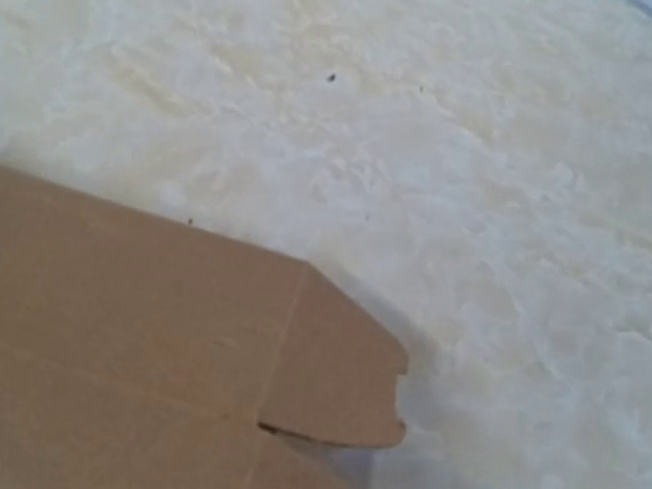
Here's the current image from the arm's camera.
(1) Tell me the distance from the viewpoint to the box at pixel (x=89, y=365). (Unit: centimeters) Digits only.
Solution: 19.7
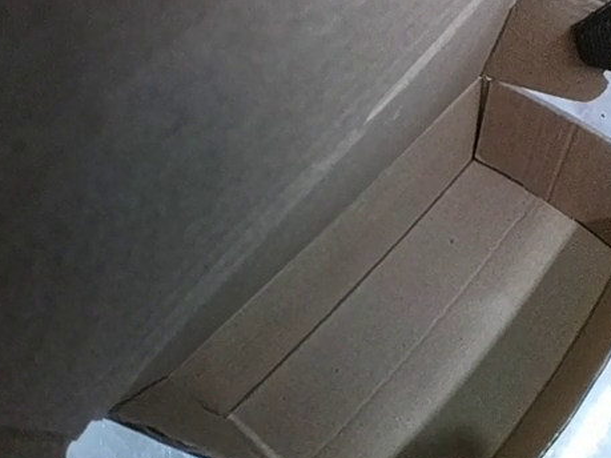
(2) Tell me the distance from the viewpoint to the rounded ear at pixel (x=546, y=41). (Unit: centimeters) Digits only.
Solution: 14.9
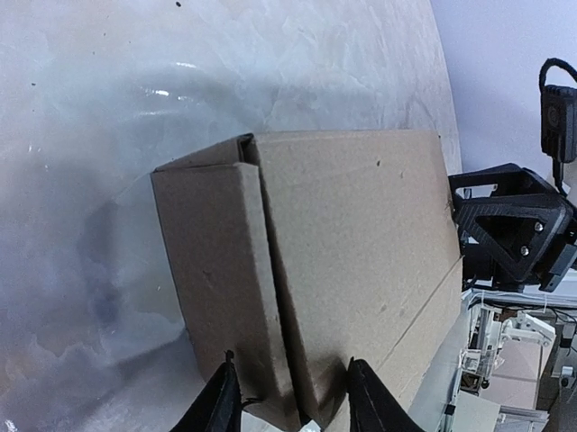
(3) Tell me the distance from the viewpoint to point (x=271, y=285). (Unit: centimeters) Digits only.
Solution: 7.9
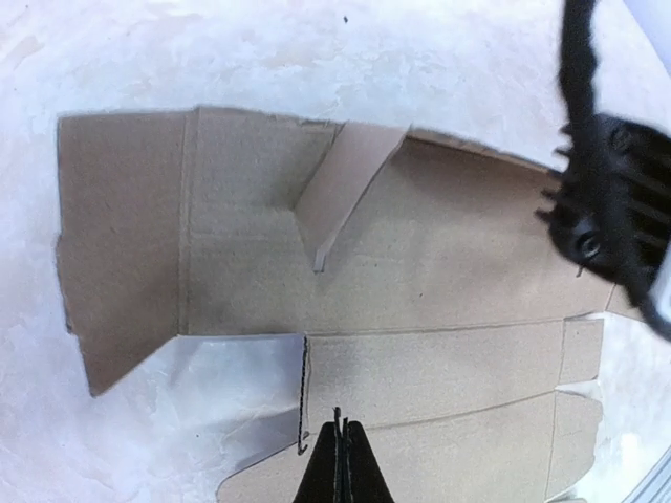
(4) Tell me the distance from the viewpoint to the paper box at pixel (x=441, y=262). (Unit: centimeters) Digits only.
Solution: 20.0
